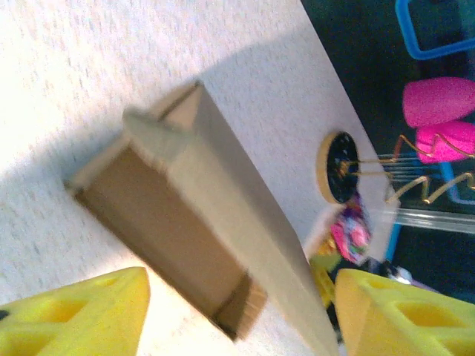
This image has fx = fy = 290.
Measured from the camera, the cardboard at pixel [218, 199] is 170 mm away.
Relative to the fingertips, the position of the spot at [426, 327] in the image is lower.
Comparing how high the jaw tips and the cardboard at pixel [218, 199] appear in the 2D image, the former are lower.
